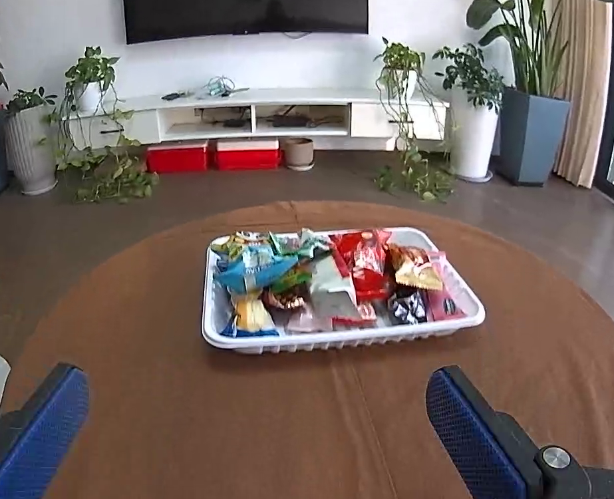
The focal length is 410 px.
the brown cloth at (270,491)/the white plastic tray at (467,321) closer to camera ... The brown cloth.
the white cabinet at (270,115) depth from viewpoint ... 2227 millimeters.
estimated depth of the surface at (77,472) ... 245 millimeters.
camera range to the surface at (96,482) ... 241 millimeters.
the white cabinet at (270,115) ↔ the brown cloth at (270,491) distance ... 2184 millimeters.
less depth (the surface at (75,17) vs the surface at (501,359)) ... The surface at (501,359).
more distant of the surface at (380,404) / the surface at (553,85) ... The surface at (553,85).
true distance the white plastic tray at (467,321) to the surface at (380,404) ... 128 millimeters.
